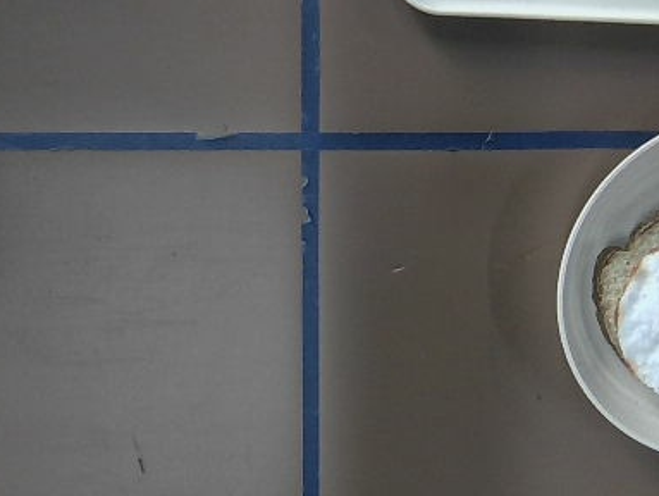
Prompt: Can you estimate how far pixel (616,369) is from pixel (169,155)? I need it in inches.
Response: 11.2

Prompt: what is distance of pixel (80,35) to the camera
I need it in inches.
Response: 17.4

Prompt: Distance of pixel (386,426) from camera < 8in?
Response: No

Prompt: i need the depth for pixel (616,369)
I need it in inches.
Response: 18.2

Prompt: Pixel (386,426) and pixel (468,347): distance? I need it in inches.
Response: 2.7

